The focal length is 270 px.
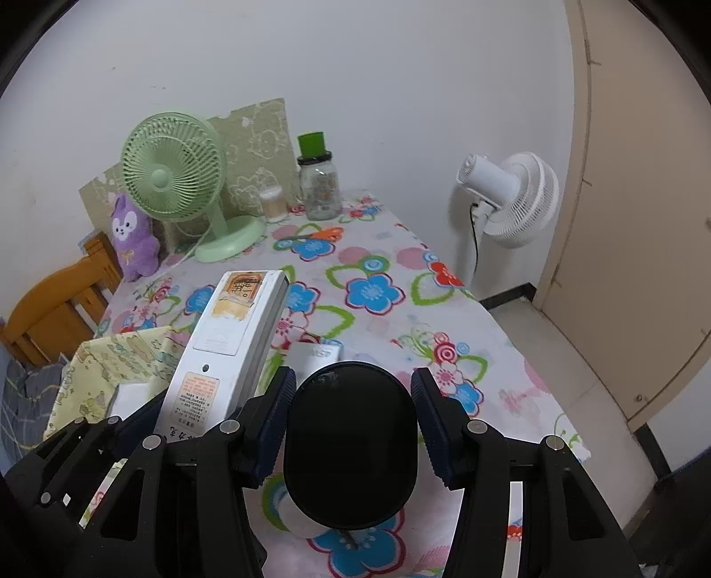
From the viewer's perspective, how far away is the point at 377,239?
0.475m

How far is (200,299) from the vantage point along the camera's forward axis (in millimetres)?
419

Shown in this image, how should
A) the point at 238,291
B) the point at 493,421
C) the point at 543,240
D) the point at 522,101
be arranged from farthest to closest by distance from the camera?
1. the point at 543,240
2. the point at 522,101
3. the point at 493,421
4. the point at 238,291

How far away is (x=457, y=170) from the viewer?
71.5 cm

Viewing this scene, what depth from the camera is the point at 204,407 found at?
10.8 centimetres

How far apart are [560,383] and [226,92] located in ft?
5.003

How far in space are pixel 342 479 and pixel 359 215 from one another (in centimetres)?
53.5

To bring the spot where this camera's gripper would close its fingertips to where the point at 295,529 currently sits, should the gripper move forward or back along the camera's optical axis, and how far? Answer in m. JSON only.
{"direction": "forward", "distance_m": 0.031}

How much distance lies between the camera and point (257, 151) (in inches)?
21.36

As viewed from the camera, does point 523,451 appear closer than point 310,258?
Yes

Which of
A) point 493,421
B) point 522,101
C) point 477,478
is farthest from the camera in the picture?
point 522,101

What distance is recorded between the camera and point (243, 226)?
557 mm

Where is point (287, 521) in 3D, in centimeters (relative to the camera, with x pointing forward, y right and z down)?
(16.5, -5.3, 17.5)

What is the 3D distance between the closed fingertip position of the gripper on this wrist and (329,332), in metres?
0.204

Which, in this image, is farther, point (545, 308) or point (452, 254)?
point (545, 308)

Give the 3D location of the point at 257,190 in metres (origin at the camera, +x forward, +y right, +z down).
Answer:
(0.606, -0.237, -0.281)

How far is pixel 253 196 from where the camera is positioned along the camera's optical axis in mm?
610

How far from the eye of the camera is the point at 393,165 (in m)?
0.663

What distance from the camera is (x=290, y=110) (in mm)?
502

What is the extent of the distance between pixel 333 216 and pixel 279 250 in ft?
0.472

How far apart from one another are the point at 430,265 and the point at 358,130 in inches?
16.56

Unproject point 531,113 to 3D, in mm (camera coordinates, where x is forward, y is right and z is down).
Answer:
(611, 610, -655)

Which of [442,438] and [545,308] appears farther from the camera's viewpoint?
[545,308]

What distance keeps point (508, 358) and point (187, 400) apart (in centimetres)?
30.1

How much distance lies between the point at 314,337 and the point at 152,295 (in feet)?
1.296

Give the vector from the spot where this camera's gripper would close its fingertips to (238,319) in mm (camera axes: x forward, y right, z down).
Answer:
(9, -63, -29)

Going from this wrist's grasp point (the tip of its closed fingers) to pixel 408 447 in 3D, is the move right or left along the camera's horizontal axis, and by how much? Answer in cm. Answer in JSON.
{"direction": "right", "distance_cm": 2.1}
